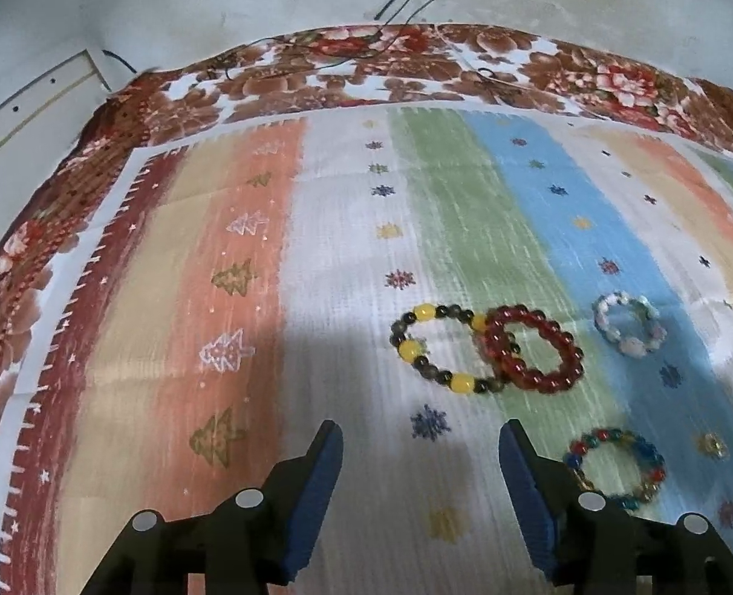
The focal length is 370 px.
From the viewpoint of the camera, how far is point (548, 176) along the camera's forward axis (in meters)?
0.380

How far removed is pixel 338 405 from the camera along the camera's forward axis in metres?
0.216

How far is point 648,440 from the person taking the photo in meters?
0.176

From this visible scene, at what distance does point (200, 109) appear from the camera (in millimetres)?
591

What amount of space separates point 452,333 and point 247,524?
0.199 meters

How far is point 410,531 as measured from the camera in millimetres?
162

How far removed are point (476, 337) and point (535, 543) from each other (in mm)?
184

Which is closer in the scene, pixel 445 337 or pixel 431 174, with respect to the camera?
pixel 445 337

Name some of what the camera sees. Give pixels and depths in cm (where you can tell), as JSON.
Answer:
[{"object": "yellow-and-dark bead bracelet", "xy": [441, 350]}, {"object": "multicoloured glass-bead bracelet", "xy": [615, 464]}, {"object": "striped cloth", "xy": [352, 241], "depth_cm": 31.3}, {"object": "red bead bracelet", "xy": [534, 350]}, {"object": "floral blanket", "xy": [594, 70], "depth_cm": 62.0}]

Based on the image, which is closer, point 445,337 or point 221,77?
point 445,337

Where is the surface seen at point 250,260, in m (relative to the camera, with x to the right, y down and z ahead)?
(-0.100, -0.033, 0.308)

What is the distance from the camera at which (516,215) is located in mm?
331

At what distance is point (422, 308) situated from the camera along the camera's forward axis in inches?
10.24

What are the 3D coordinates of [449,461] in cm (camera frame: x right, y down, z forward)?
(4.4, 9.0, 18.6)

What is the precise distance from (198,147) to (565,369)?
553 mm

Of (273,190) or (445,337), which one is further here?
(273,190)

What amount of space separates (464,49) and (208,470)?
0.881 m

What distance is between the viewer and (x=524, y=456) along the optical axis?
8.4cm
